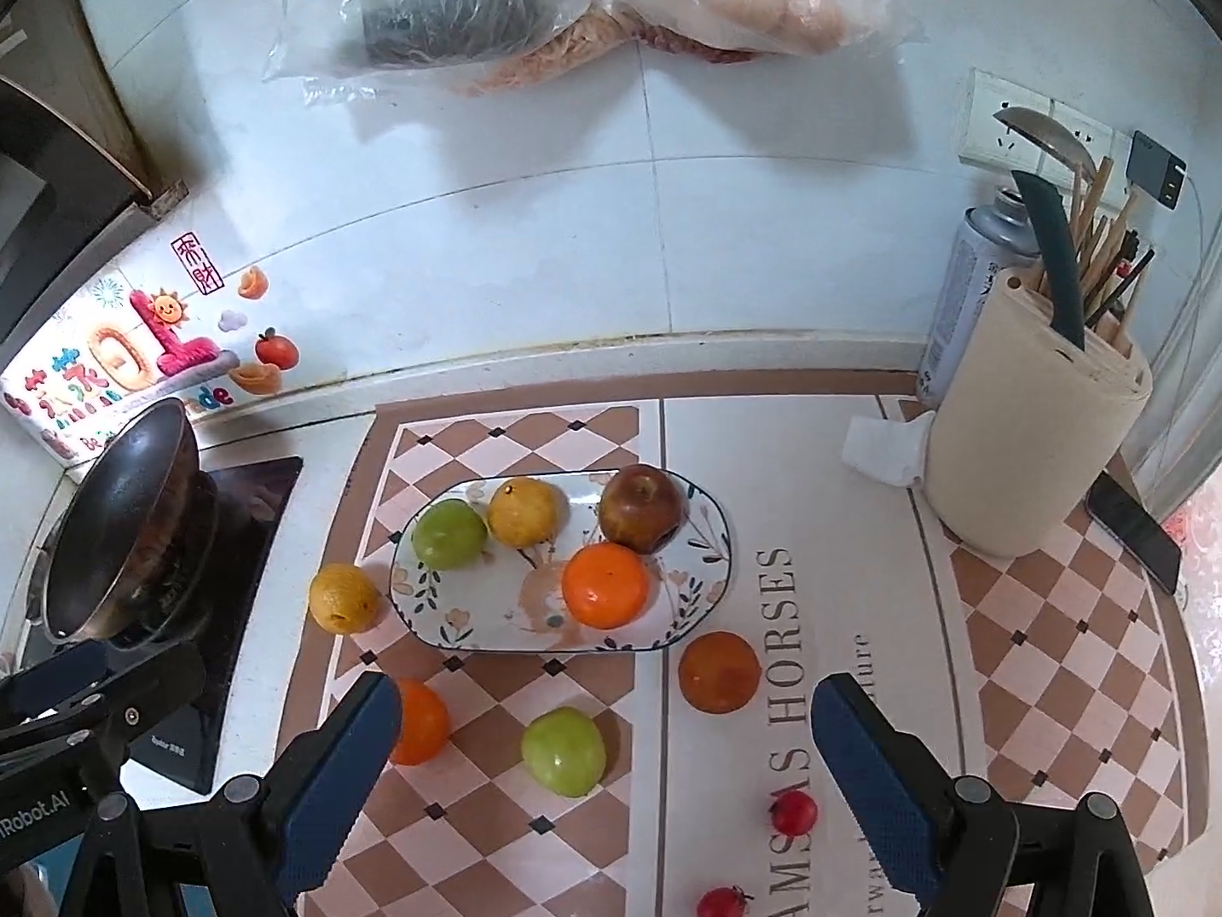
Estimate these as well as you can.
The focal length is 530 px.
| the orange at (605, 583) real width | 2.4 inches |
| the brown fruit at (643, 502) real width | 2.5 inches |
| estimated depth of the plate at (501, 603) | 16.6 inches |
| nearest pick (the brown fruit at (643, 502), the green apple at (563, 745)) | the green apple |
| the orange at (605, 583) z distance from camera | 14.3 inches |
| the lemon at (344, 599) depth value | 15.6 inches |
